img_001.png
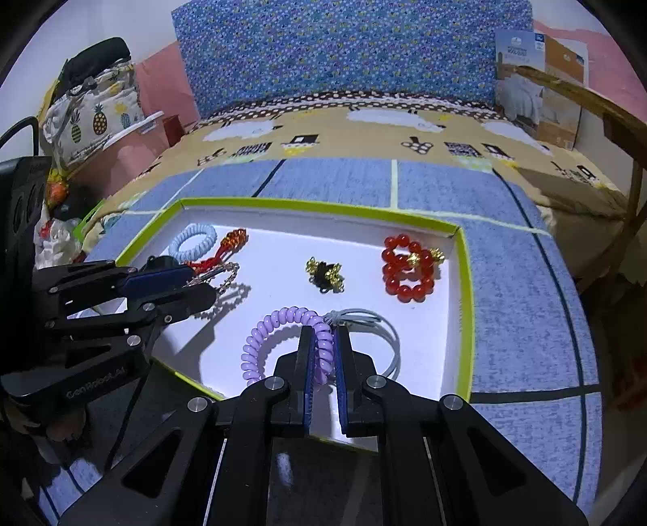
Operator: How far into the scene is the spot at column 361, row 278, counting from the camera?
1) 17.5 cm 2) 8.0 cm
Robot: 1) 17.5 cm
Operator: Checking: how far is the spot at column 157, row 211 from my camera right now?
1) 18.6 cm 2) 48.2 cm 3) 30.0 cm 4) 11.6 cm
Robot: 3) 30.0 cm
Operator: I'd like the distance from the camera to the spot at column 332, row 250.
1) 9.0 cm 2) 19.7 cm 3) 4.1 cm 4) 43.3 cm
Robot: 2) 19.7 cm
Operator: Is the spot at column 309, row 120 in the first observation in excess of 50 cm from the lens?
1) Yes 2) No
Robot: 1) Yes
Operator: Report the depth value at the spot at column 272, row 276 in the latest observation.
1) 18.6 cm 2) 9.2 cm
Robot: 1) 18.6 cm
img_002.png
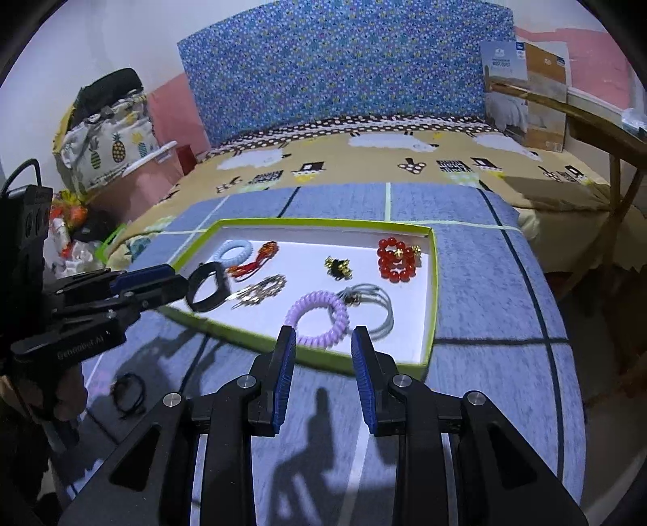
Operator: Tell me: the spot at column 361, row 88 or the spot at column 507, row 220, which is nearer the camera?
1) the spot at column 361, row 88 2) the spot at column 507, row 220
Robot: 2) the spot at column 507, row 220
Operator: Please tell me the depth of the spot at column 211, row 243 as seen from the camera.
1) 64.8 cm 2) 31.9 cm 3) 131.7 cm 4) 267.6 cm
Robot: 2) 31.9 cm
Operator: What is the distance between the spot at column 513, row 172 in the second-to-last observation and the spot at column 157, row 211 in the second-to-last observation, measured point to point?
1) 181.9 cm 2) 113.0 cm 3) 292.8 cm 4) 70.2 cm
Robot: 4) 70.2 cm
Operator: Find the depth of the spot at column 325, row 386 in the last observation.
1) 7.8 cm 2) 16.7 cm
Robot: 2) 16.7 cm
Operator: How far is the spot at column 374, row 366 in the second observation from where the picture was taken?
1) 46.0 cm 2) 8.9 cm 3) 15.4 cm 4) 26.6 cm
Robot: 2) 8.9 cm
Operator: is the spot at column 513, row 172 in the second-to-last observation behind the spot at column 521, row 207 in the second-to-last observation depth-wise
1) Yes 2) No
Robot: 1) Yes
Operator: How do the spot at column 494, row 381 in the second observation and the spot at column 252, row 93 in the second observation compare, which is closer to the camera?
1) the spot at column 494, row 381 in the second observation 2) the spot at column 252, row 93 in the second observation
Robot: 1) the spot at column 494, row 381 in the second observation
